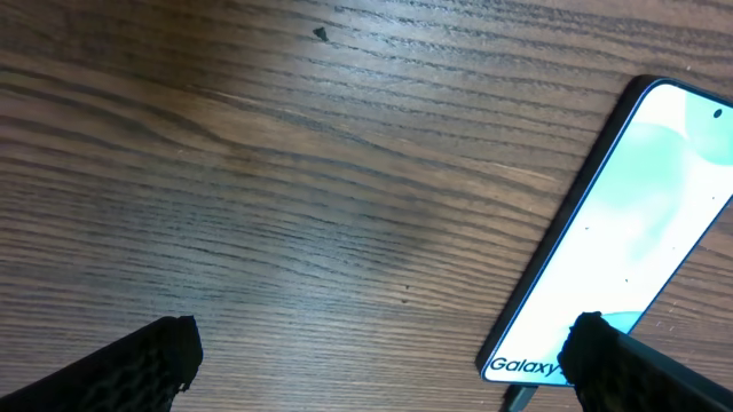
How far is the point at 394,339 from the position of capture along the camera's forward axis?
0.580ft

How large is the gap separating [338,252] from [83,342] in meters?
0.11

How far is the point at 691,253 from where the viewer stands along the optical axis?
189mm

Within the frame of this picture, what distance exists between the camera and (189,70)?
11.0cm

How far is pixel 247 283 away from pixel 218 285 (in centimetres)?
1.1

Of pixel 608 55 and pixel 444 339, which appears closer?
pixel 608 55

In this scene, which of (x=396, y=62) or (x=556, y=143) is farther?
(x=556, y=143)

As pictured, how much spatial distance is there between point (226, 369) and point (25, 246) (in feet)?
0.29

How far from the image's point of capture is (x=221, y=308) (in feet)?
0.49

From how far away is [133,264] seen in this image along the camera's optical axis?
0.445ft

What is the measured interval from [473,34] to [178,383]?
0.428 feet

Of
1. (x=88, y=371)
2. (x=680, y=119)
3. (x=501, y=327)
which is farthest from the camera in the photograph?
(x=501, y=327)

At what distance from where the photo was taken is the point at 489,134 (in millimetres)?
138

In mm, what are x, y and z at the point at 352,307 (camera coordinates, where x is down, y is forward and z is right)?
(44, 163, -7)

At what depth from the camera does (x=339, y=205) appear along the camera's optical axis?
140mm

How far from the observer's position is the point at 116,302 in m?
0.14

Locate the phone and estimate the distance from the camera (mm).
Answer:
[624, 229], 161 mm

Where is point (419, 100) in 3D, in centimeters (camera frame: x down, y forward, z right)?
(-3.6, 12.7, 1.8)
